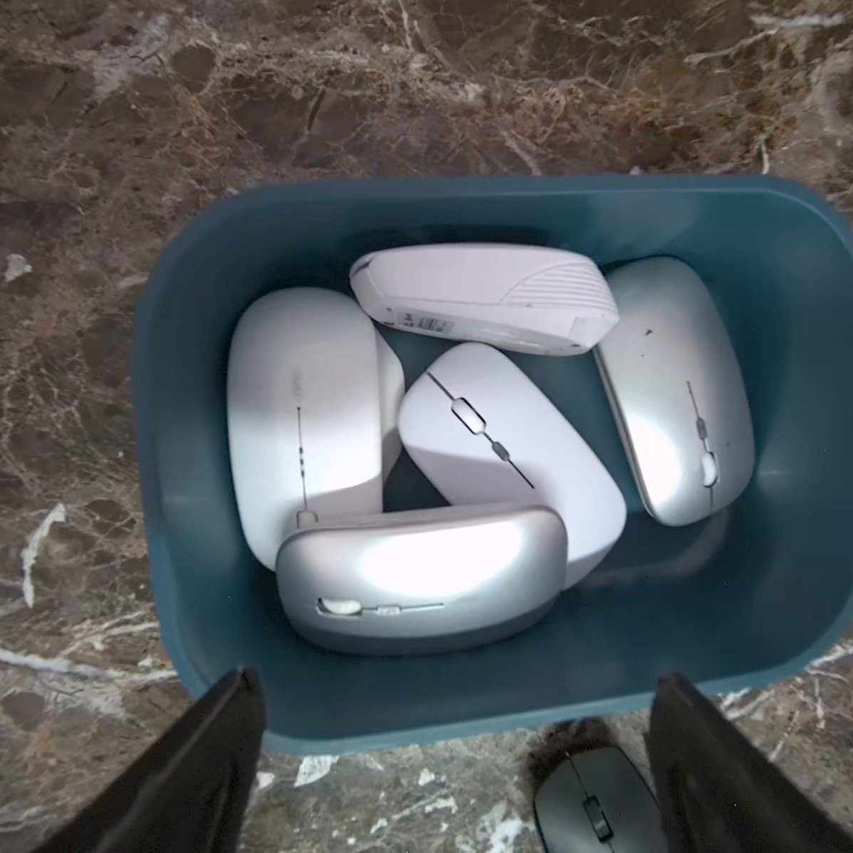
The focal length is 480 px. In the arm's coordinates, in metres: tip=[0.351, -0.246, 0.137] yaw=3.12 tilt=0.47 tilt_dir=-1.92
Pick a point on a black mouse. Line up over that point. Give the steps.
Black mouse: pixel (597, 809)
Where the gripper would land: (417, 572)
Error right in the image ≈ 0.082 m
Error up in the image ≈ -0.114 m
Image right, in the arm's axes = (cos(yaw), sin(yaw)) = (cos(3.12), sin(3.12)) = (-1.000, 0.022)
Image up, in the arm's axes = (-sin(yaw), cos(yaw)) = (-0.022, -1.000)
Move = error right * image right + error up * image up = 0.082 * (-1.000, 0.022) + (-0.114) * (-0.022, -1.000) = (-0.079, 0.116) m
New position = tip + move = (0.351, -0.246) + (-0.079, 0.116) = (0.272, -0.130) m
Length of the move = sqrt((-0.079)^2 + 0.116^2) = 0.140 m
Lined up already (within 0.02 m)? 0.140 >= 0.02, so no
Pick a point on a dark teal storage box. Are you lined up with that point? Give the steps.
Dark teal storage box: pixel (734, 623)
Where the gripper would land: (417, 572)
Error right in the image ≈ 0.128 m
Error up in the image ≈ -0.027 m
Image right, in the arm's axes = (cos(yaw), sin(yaw)) = (cos(3.12), sin(3.12)) = (-1.000, 0.022)
Image up, in the arm's axes = (-sin(yaw), cos(yaw)) = (-0.022, -1.000)
Move = error right * image right + error up * image up = 0.128 * (-1.000, 0.022) + (-0.027) * (-0.022, -1.000) = (-0.127, 0.030) m
New position = tip + move = (0.351, -0.246) + (-0.127, 0.030) = (0.224, -0.216) m
Length of the move = sqrt((-0.127)^2 + 0.030^2) = 0.130 m
Lined up (within 0.02 m)? 0.130 >= 0.02, so no
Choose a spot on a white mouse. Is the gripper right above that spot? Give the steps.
White mouse: pixel (488, 436)
Where the gripper would land: (417, 572)
Error right in the image ≈ 0.030 m
Error up in the image ≈ 0.044 m
Image right, in the arm's axes = (cos(yaw), sin(yaw)) = (cos(3.12), sin(3.12)) = (-1.000, 0.022)
Image up, in the arm's axes = (-sin(yaw), cos(yaw)) = (-0.022, -1.000)
Move = error right * image right + error up * image up = 0.030 * (-1.000, 0.022) + 0.044 * (-0.022, -1.000) = (-0.031, -0.043) m
New position = tip + move = (0.351, -0.246) + (-0.031, -0.043) = (0.320, -0.289) m
Length of the move = sqrt((-0.031)^2 + (-0.043)^2) = 0.053 m
Lined up (within 0.02 m)? 0.053 >= 0.02, so no
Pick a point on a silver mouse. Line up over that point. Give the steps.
Silver mouse: pixel (668, 360)
Where the gripper would land: (417, 572)
Error right in the image ≈ 0.106 m
Error up in the image ≈ 0.072 m
Image right, in the arm's axes = (cos(yaw), sin(yaw)) = (cos(3.12), sin(3.12)) = (-1.000, 0.022)
Image up, in the arm's axes = (-sin(yaw), cos(yaw)) = (-0.022, -1.000)
Move = error right * image right + error up * image up = 0.106 * (-1.000, 0.022) + 0.072 * (-0.022, -1.000) = (-0.108, -0.070) m
New position = tip + move = (0.351, -0.246) + (-0.108, -0.070) = (0.243, -0.316) m
Length of the move = sqrt((-0.108)^2 + (-0.070)^2) = 0.129 m
Lined up already (within 0.02 m)? 0.129 >= 0.02, so no
